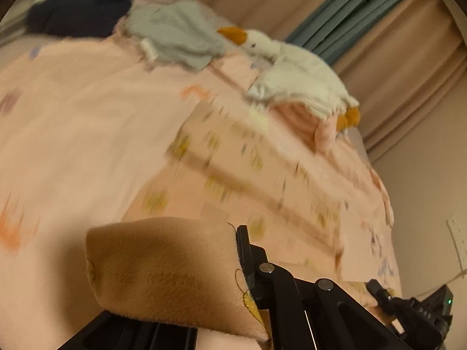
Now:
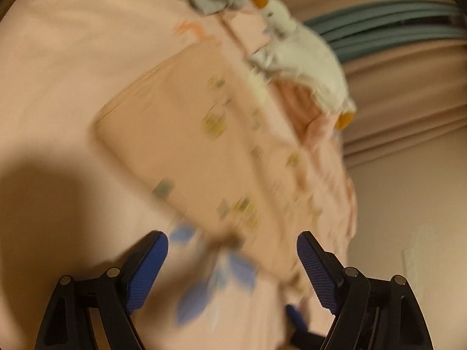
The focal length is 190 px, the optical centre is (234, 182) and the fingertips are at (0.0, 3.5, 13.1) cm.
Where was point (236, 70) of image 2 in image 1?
[237, 111]
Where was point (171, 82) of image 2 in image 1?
[192, 142]
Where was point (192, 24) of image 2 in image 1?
[192, 87]
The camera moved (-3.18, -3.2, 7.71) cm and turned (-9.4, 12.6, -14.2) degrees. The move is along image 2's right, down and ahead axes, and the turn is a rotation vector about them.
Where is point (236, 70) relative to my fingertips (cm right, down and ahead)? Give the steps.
Match in image 1: (237, 111)
Lens distortion: too large to triangulate
Depth by eye ≈ 27.5 cm
Right of the camera ≈ 0.4 cm
Down from the camera ≈ -18.5 cm
From the fingertips = (right, down, depth) − fingertips = (0.4, -18.5, 27.5) − (0.0, 3.5, 13.1) = (0.4, -22.0, 14.4) cm
Is that point where the fingertips would close? no
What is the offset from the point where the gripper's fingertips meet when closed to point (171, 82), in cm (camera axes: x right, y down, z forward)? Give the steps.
Match in image 1: (192, 142)
Lens distortion: too large to triangulate
Depth by eye ≈ 13.3 cm
Right of the camera ≈ -5.1 cm
Down from the camera ≈ -8.2 cm
From the fingertips = (right, down, depth) − fingertips = (-5.1, -8.2, 13.3) − (0.0, 3.5, 13.1) = (-5.1, -11.7, 0.2) cm
Is that point where the fingertips would close? no
